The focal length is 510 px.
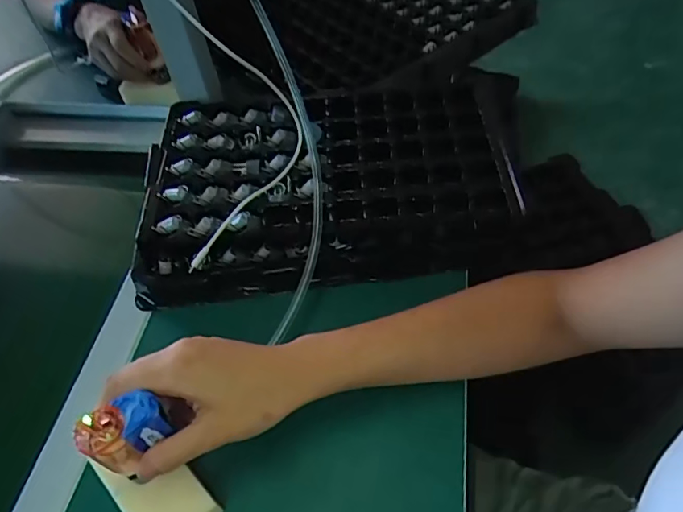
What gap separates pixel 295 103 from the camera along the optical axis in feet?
1.601

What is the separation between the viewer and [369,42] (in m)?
0.731

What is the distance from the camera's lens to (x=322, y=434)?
1.285ft

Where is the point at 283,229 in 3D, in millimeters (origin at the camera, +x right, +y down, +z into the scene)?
(-55, -26, 488)

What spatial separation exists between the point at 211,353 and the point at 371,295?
0.644 feet

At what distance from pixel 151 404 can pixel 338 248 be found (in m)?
0.223

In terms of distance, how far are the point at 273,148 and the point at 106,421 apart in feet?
1.027

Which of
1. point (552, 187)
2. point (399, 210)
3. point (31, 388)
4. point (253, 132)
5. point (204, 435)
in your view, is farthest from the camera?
point (31, 388)

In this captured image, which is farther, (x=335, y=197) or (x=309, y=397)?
(x=335, y=197)

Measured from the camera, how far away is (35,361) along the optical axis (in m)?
0.832

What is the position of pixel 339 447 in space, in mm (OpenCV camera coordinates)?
(-2, 146, 389)

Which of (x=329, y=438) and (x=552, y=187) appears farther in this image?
(x=552, y=187)

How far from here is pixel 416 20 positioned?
748mm

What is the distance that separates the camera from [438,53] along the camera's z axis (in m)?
0.711

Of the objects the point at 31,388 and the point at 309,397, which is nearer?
the point at 309,397

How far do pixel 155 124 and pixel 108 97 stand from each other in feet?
0.298

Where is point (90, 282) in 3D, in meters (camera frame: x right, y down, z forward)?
(-0.412, 0.043, 0.837)

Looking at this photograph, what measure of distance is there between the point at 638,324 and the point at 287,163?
13.31 inches

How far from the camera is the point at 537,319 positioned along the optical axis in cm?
39.3

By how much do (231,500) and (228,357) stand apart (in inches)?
4.53

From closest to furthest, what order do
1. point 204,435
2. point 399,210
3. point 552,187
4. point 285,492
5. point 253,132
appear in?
1. point 204,435
2. point 285,492
3. point 399,210
4. point 253,132
5. point 552,187

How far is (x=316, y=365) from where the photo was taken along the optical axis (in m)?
0.365

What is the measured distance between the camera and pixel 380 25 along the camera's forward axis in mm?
760
